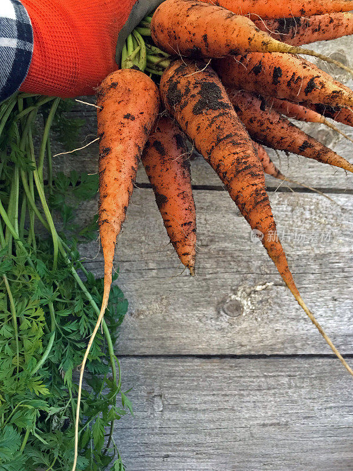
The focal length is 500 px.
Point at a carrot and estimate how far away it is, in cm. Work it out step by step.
Pixel: (172, 186)
Opposite edges: (159, 119), (192, 275)
Apparent size = sqrt((192 - 159)^2 + (275 - 119)^2) = 159 px
Real size: about 12.0 cm
Depth = focal length * real size / apparent size = 500 * 12.0 / 159 = 37.7 cm
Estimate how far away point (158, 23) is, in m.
0.353
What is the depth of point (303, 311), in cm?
46.8
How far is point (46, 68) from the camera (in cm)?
34.2
